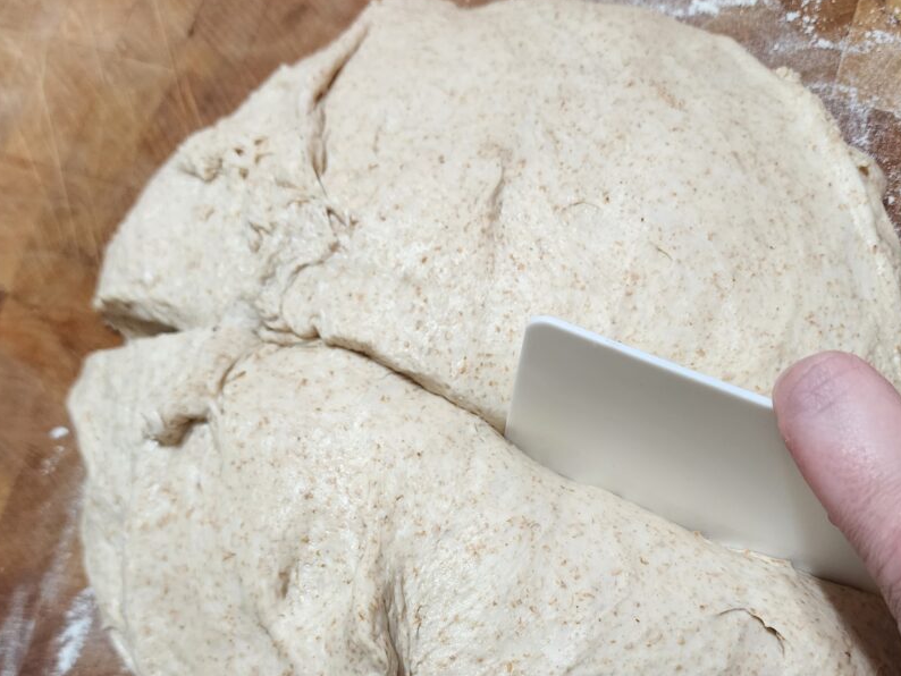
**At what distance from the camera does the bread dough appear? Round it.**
33cm

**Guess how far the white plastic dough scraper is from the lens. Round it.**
33cm

